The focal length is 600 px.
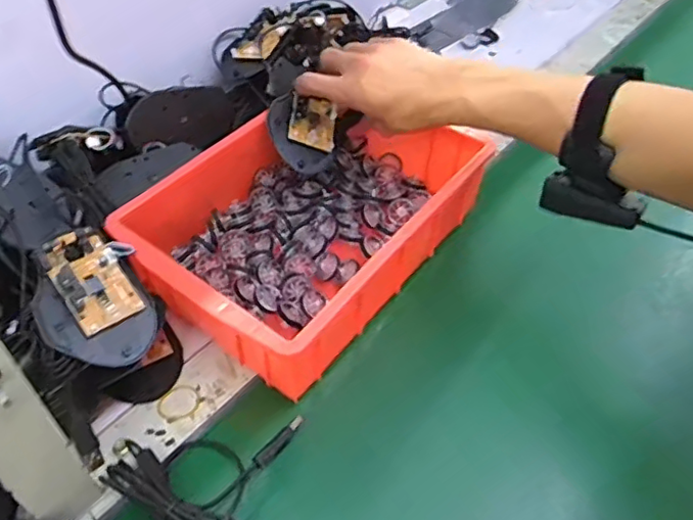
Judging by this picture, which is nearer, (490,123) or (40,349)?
(40,349)

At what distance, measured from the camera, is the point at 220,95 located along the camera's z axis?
58.2 cm

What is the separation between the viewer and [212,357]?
1.574 ft

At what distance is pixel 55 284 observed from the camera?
404 mm

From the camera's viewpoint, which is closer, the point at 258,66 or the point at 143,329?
the point at 143,329

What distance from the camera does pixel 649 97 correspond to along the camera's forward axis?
377mm

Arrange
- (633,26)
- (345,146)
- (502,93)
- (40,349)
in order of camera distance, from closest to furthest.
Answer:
(40,349)
(502,93)
(345,146)
(633,26)

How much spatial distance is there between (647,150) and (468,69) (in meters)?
0.144

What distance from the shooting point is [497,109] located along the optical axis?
44.1cm

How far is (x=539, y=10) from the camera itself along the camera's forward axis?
33.42 inches

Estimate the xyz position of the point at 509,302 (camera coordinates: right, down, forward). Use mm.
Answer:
(144, 38, 545)

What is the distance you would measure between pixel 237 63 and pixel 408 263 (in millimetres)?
295

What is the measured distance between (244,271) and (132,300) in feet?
0.375

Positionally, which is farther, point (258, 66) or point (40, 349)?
point (258, 66)

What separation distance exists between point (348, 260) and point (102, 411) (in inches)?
9.05

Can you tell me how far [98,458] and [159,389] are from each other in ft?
0.214

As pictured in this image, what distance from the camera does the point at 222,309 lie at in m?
0.406

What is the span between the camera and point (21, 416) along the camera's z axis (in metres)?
0.294

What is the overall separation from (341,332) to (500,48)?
0.532 m

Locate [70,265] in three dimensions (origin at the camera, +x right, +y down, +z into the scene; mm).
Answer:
(-199, 4, 416)

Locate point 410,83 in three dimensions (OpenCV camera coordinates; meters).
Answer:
(0.051, -0.144, 0.481)

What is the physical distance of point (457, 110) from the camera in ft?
1.517

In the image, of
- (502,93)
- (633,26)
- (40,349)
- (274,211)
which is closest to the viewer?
(40,349)
